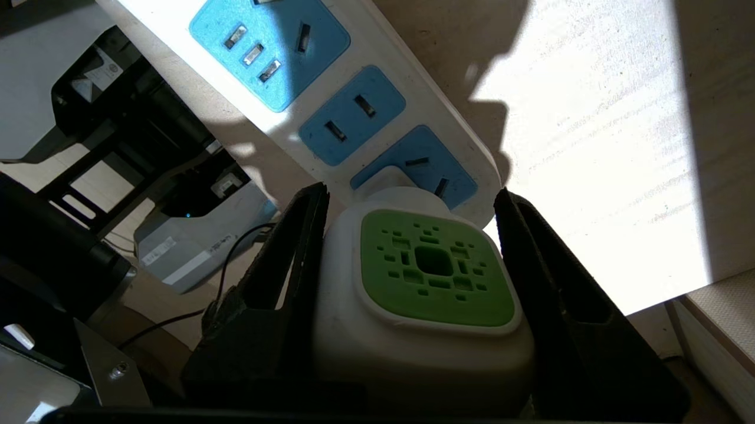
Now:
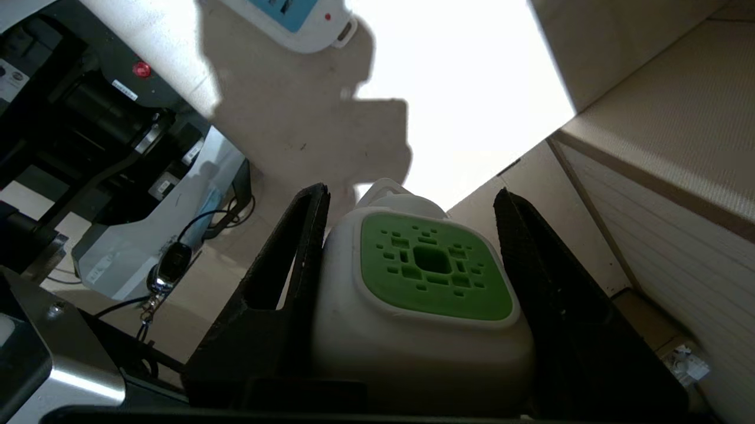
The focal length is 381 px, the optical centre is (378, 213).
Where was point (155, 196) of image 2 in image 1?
[216, 193]
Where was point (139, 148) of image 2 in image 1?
[210, 148]
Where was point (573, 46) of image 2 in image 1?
[731, 220]
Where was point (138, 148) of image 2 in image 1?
[208, 148]
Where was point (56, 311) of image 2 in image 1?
[118, 374]
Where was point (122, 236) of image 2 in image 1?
[181, 228]
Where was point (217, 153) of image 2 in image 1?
hidden
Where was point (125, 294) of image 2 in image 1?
[175, 279]
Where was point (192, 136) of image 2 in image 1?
hidden
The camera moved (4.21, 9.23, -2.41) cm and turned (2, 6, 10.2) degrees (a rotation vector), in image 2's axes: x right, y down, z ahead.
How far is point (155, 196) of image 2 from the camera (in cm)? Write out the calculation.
Match in image 1: (216, 193)
Lens distortion: small
Corrected for the turn = (216, 193) rotated by (-2, -6, -10.2) degrees = (167, 240)
Parallax in y = 240 - 196 = 44 px
Pixels from centre = 240 - 213 = 27 px
Depth = (focal length × move down - pixels from centre × move ahead) / parallax = (381 × 9.23 - 27 × (-2.41)) / 44 = (3516.63 - (-65.07)) / 44 = 3581.7 / 44 = 81.4 cm
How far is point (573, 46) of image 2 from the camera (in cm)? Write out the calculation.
Match in image 1: (731, 220)
Lens distortion: small
Corrected for the turn = (731, 220) rotated by (-2, -6, -10.2) degrees = (660, 178)
Parallax in y = 178 - 46 = 132 px
Pixels from centre = 178 - 213 = -35 px
Depth = (focal length × move down - pixels from centre × move ahead) / parallax = (381 × 9.23 - (-35) × (-2.41)) / 132 = (3516.63 - 84.35) / 132 = 3432.28 / 132 = 26.0 cm
